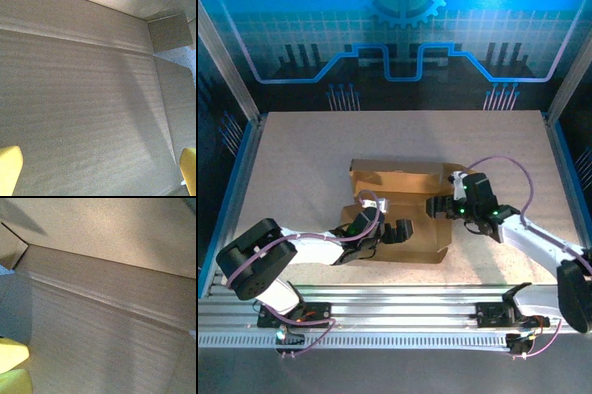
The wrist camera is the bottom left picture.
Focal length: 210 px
Prompt: Camera-to-pixel (6, 360) range?
[A] 24.7 cm
[B] 15.2 cm
[C] 9.4 cm
Response: A

Prompt: What's the range from the camera to the box floor at (109, 348)?
[A] 10.3 cm
[B] 5.0 cm
[C] 21.2 cm
Response: C

Prompt: How far away from the viewer does pixel (115, 367) sit?
[A] 11.1 cm
[B] 20.2 cm
Response: B

Prompt: Depth to pixel (95, 222), please.
[A] 10.7 cm
[B] 17.5 cm
Response: B

